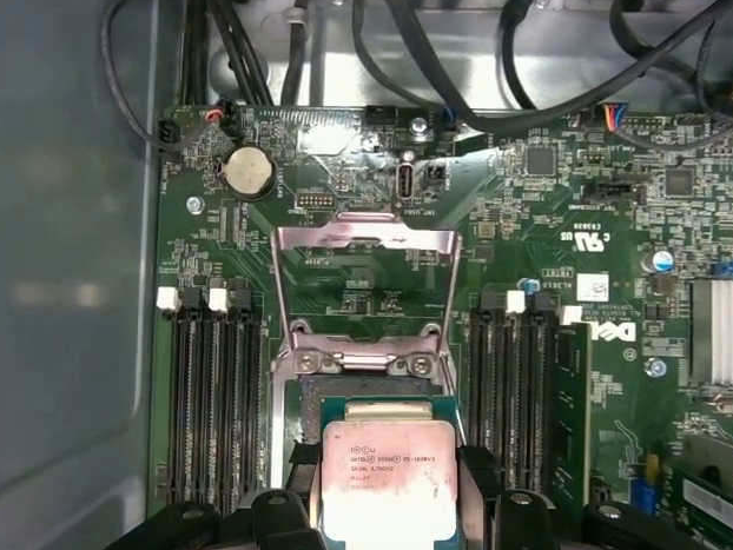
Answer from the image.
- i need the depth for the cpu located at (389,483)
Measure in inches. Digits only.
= 5.8
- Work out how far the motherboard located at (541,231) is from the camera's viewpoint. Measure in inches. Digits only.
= 7.8
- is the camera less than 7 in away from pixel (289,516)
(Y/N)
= Y
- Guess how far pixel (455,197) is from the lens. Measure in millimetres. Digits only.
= 200
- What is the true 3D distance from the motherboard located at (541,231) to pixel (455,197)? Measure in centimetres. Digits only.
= 3.9
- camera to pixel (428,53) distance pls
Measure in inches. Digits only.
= 5.9
